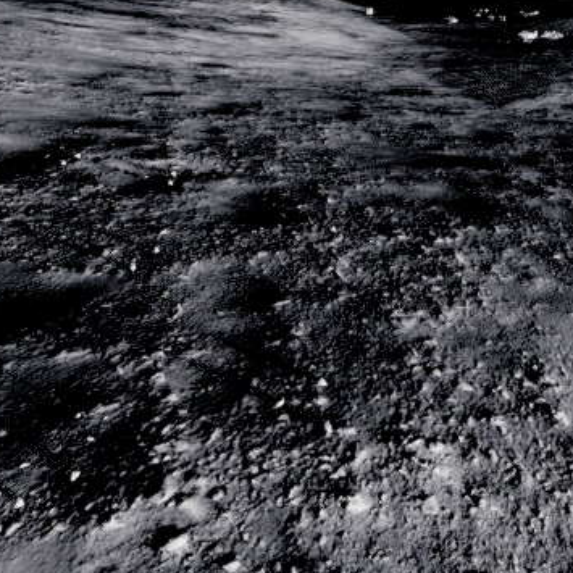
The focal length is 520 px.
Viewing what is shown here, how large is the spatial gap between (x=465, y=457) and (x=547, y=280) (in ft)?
7.35

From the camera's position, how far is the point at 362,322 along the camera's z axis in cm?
297

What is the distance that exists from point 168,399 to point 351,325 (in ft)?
3.95

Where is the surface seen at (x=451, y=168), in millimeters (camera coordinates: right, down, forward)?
(1878, -1332, 6690)

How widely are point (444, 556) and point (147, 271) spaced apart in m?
2.20

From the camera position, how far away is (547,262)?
4.29 m

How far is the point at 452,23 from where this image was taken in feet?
101

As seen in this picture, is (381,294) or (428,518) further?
(381,294)

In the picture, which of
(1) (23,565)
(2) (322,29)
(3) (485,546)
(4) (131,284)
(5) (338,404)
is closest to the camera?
(1) (23,565)

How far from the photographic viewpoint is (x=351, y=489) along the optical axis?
1.85 m

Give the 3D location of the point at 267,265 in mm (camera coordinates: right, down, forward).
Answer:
(-143, -122, 3449)

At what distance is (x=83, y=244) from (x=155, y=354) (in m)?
1.34

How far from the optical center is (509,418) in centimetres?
242

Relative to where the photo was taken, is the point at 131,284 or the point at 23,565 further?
the point at 131,284

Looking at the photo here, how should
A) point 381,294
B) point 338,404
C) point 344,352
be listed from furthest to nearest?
point 381,294 > point 344,352 > point 338,404

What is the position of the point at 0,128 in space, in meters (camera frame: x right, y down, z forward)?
(-2.87, -1.58, 5.06)

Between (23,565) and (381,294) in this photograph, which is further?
(381,294)

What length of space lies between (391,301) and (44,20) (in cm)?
1152

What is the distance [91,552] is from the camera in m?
1.43

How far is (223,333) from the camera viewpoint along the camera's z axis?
2631 mm

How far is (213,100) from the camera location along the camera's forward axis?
27.4 ft

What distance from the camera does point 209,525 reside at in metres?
1.60

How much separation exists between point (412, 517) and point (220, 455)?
711 millimetres
